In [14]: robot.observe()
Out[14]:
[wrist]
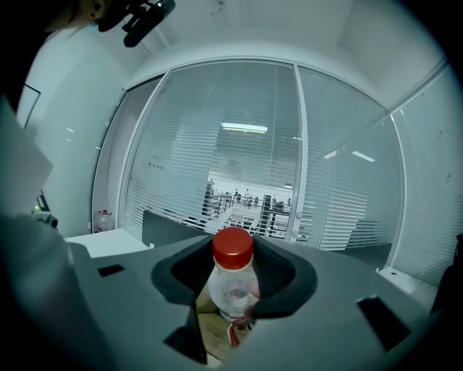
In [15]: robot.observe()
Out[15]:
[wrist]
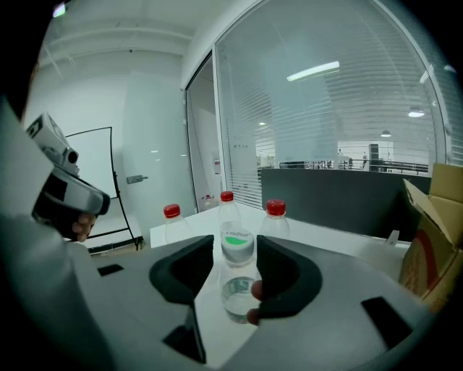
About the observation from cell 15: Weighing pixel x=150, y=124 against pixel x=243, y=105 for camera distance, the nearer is pixel x=243, y=105.
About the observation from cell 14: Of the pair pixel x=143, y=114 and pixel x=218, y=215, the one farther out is pixel x=143, y=114.
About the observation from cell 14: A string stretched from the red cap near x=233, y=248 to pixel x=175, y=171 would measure 69.1 cm.
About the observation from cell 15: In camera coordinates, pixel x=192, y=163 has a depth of 163.9 cm.
